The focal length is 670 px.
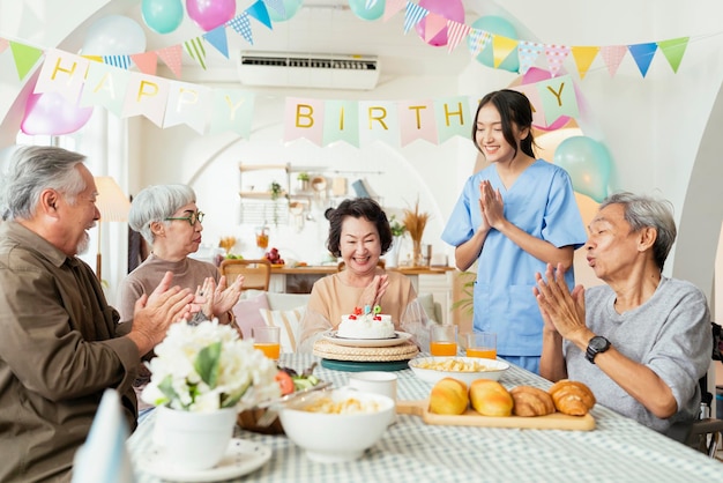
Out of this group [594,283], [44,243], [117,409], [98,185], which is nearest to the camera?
[117,409]

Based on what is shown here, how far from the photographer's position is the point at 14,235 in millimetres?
1462

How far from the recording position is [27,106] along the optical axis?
3.31m

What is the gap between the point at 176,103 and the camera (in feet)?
10.8

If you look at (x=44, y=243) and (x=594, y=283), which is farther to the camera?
(x=594, y=283)

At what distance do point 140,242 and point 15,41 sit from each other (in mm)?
3585

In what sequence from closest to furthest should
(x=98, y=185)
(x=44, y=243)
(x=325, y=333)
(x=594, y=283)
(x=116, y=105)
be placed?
1. (x=44, y=243)
2. (x=325, y=333)
3. (x=116, y=105)
4. (x=98, y=185)
5. (x=594, y=283)

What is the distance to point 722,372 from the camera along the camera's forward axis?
6293 mm

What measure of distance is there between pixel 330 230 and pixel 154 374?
1588 millimetres

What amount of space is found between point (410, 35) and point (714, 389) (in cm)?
397

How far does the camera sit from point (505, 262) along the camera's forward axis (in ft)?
7.46

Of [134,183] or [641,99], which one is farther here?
[134,183]

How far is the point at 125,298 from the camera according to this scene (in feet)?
7.02

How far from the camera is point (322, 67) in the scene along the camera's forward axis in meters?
6.59

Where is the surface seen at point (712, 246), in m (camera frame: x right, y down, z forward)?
(1.79, 0.03, 3.41)

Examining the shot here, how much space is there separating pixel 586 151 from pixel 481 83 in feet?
9.31

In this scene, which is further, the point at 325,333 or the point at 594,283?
the point at 594,283

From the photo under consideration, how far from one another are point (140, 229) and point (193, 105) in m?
1.13

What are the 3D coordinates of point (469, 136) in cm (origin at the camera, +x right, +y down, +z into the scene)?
(58, -56, 359)

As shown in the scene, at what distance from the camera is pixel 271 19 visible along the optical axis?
3.84 m

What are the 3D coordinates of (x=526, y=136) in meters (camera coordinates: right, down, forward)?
(0.57, -0.36, 2.33)

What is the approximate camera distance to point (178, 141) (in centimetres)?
732

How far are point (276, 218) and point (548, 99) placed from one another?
14.5 ft
